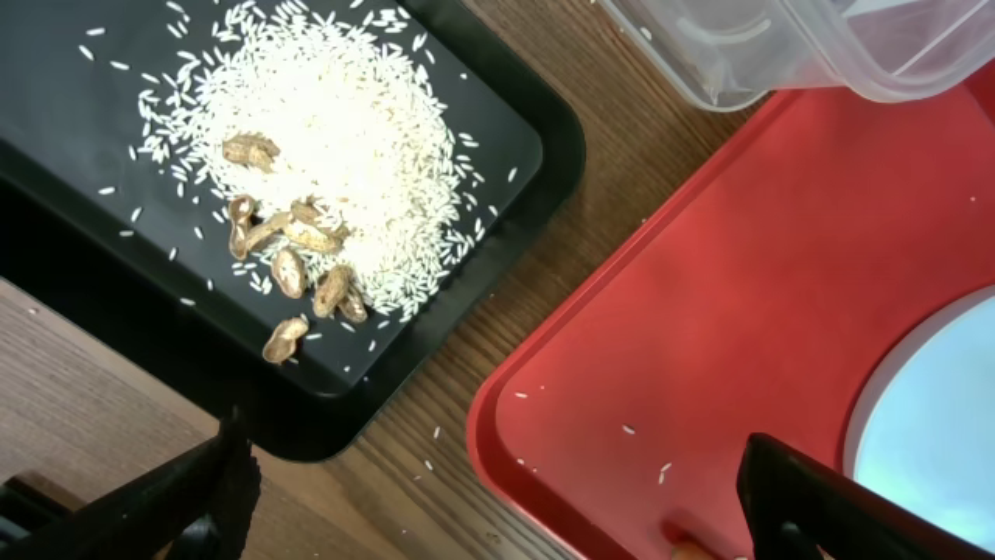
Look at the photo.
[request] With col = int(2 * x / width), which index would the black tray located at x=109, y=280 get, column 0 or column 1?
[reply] Column 0
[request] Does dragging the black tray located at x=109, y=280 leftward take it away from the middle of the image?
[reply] Yes
